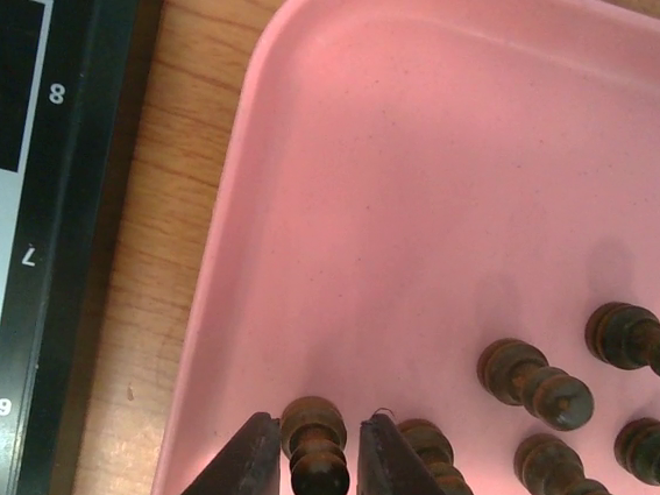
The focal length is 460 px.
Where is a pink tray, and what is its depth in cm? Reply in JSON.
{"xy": [456, 175], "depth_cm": 10.6}
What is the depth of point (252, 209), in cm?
10.2
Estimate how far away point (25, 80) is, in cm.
8.5
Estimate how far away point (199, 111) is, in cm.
10.3
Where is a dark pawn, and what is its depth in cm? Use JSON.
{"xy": [513, 372], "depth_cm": 10.2}
